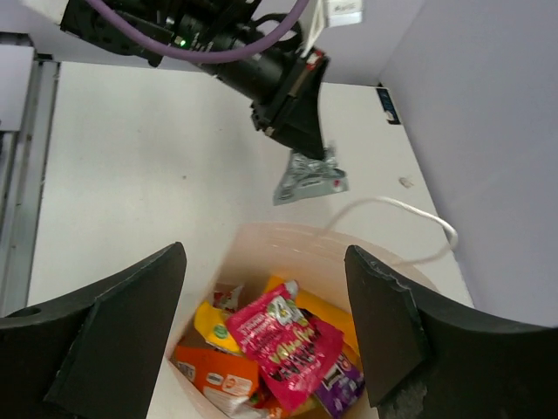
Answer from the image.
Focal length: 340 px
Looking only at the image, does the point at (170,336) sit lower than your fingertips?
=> yes
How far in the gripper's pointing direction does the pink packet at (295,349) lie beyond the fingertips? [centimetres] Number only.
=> 2.6
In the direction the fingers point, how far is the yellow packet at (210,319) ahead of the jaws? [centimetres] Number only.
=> 5.3
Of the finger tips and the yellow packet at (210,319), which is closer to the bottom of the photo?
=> the yellow packet at (210,319)
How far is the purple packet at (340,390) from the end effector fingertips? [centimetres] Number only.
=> 24.8
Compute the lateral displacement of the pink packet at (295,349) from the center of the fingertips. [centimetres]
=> right: 2.1
